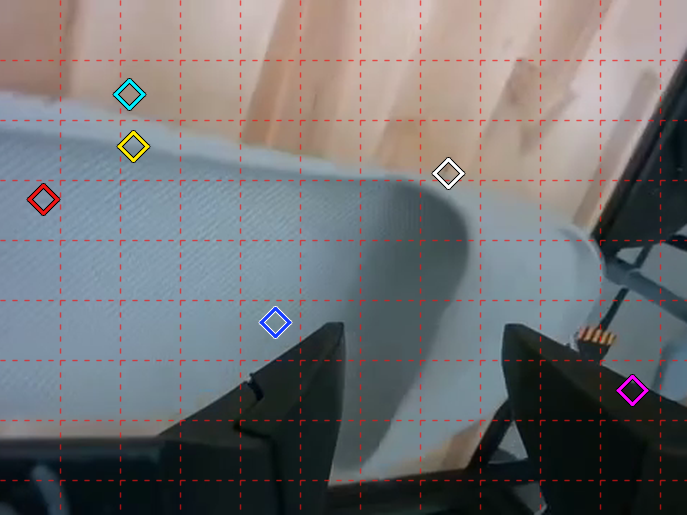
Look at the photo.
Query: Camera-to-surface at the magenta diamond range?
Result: Approximately 6.7 cm
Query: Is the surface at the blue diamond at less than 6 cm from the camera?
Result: No
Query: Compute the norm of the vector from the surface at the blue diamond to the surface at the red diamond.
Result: Approximately 7.5 cm
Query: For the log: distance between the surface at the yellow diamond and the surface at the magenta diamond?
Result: Approximately 12.1 cm
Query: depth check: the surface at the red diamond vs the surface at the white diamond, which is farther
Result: The surface at the white diamond
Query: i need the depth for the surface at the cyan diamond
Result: Approximately 13.4 cm
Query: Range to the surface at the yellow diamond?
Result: Approximately 12.1 cm
